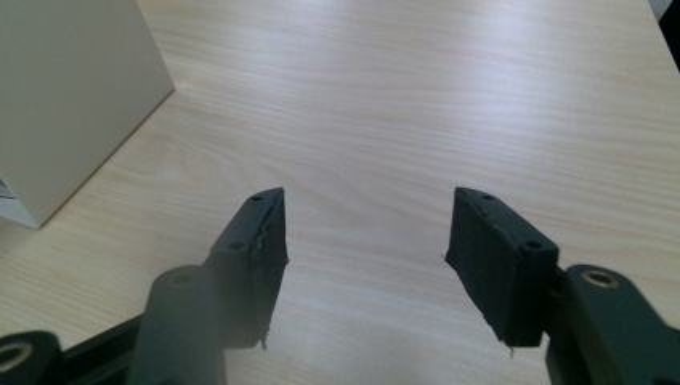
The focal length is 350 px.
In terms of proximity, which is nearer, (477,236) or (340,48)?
(477,236)

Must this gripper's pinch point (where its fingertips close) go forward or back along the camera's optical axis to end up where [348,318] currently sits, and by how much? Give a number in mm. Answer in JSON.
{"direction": "forward", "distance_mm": 46}

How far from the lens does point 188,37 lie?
0.30m

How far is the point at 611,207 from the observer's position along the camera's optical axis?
0.631 ft

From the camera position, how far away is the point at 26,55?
0.517 ft

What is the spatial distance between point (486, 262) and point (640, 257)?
152mm

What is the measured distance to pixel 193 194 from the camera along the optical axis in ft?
0.65

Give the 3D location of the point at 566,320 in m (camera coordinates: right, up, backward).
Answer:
(0.043, -0.024, -0.065)

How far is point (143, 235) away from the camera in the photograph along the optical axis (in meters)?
0.18

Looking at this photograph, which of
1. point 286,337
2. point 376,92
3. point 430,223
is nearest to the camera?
point 286,337

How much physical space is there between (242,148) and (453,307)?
5.92 inches

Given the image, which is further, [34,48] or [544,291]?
[34,48]

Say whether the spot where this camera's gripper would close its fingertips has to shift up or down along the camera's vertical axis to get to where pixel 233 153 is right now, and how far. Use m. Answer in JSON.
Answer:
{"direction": "up", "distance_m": 0.031}

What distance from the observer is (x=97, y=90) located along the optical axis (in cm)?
19.4

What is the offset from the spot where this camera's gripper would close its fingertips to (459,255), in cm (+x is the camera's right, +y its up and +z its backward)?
(2.4, -1.1, 1.8)

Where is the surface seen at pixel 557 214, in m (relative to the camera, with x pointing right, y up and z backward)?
(0.119, -0.012, -0.190)

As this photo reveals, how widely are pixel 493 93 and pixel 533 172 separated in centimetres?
7.2

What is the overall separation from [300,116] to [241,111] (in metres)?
0.04

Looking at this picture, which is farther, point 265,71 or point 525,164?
point 265,71

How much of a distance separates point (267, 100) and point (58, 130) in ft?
0.39

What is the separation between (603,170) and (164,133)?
274 mm

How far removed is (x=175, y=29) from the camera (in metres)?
0.30

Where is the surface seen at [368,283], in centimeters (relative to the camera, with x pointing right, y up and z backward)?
(1.4, -4.4, -16.8)

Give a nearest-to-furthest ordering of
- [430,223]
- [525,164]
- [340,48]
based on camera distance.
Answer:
[430,223], [525,164], [340,48]

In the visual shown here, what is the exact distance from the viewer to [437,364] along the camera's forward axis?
14.8 cm

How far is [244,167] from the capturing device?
210 millimetres

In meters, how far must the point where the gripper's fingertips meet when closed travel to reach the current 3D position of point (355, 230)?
0.07
